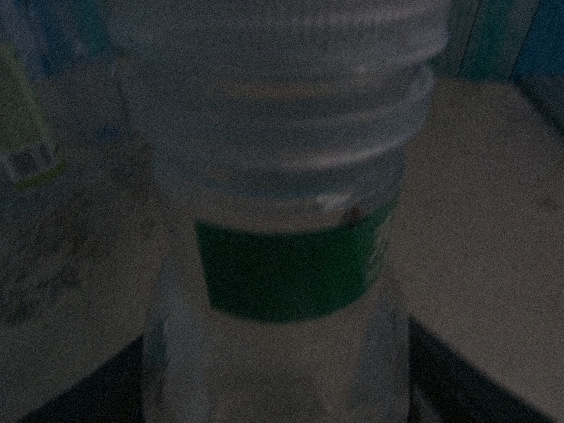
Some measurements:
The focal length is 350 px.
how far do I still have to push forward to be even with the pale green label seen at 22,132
148 mm

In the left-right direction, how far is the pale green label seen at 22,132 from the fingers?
left by 170 mm

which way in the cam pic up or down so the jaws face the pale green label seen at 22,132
up

